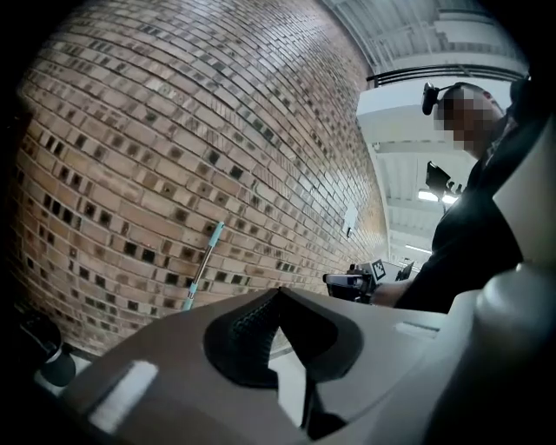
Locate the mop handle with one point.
(201, 266)
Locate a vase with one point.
The camera can't see the vase from here.
